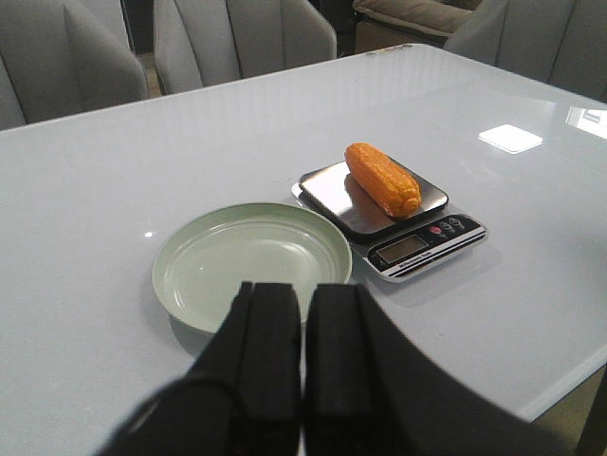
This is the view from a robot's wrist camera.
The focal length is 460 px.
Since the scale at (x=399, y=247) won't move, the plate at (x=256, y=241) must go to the right in the image to meet it.
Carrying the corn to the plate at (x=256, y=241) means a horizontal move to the left in the frame.
